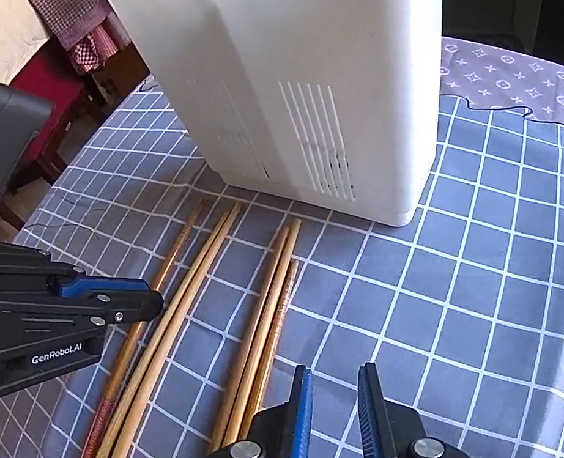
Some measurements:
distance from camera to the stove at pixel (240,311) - no stove in this image
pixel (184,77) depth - 17.1 cm
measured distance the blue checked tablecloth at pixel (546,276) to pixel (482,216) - 5.0 cm
